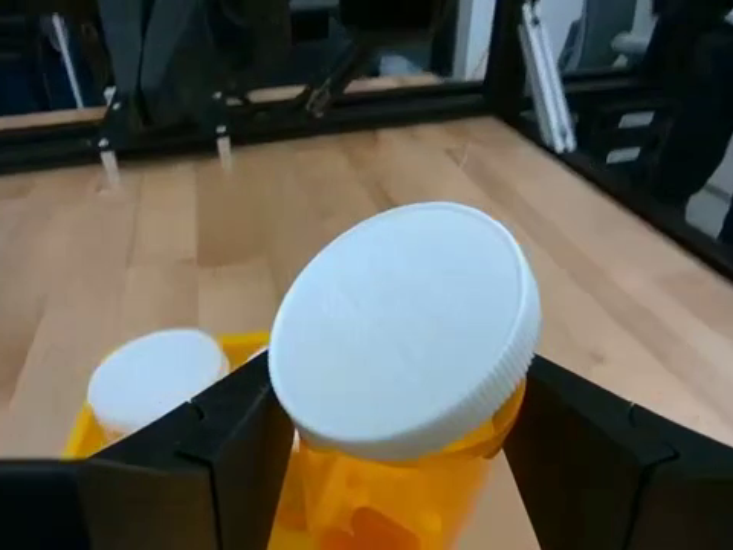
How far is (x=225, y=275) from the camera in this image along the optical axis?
1.045 ft

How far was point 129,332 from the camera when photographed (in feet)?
0.903

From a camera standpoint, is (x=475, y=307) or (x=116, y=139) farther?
(x=116, y=139)

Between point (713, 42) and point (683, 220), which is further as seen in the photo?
point (713, 42)

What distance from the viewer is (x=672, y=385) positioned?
0.249 meters

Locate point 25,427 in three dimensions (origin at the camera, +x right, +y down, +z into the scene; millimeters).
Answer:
(-160, 71, 224)

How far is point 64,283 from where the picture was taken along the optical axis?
310 millimetres

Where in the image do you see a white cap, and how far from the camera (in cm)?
(402,336), 7.7 cm

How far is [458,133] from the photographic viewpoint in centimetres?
51.6

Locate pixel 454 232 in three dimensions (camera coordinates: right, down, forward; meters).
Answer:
(0.016, -0.007, 0.089)

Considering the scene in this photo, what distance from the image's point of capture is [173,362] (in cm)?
16.7

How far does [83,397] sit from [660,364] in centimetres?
29.4

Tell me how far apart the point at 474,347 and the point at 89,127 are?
1.699 feet

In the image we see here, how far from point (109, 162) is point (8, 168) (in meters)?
0.091

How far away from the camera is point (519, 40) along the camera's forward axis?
1.674 feet

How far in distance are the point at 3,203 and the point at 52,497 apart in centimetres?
45.8

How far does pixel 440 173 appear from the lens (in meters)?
0.439

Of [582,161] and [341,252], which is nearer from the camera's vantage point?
[341,252]
